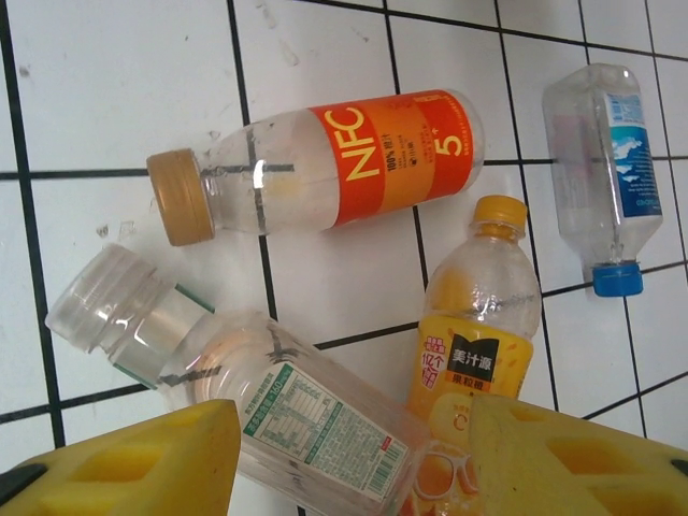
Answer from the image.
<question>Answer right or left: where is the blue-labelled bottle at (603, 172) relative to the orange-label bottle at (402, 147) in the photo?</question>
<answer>Right.</answer>
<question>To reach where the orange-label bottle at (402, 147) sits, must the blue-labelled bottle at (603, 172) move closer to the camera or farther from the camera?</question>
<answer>Closer.</answer>
